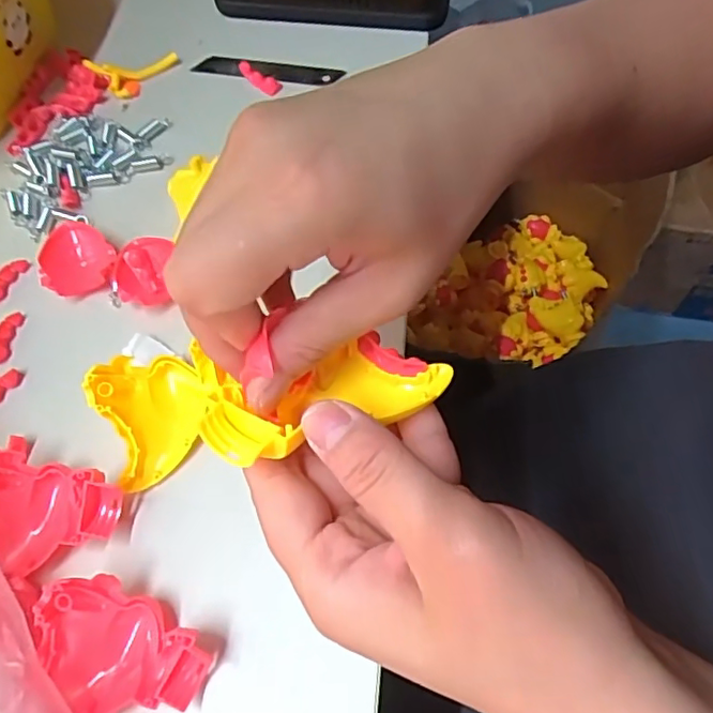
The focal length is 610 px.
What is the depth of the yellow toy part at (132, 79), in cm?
40.7
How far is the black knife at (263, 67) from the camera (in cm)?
40.7
